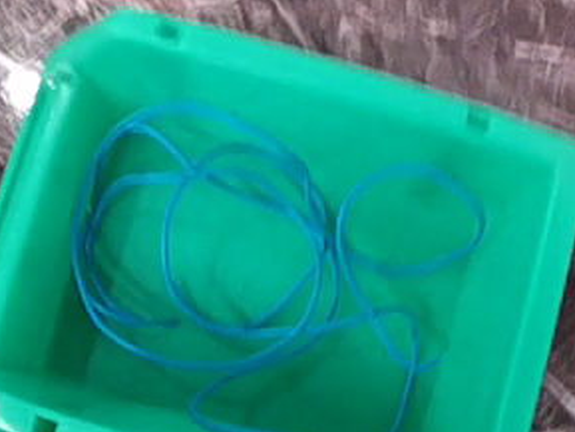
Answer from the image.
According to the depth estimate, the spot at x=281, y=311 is 246 millimetres from the camera.
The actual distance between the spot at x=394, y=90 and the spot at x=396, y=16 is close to 104 millimetres.
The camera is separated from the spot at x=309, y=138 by 216 millimetres.
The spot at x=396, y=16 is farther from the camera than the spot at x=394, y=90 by 90 millimetres.
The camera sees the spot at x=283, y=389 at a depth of 240 millimetres.
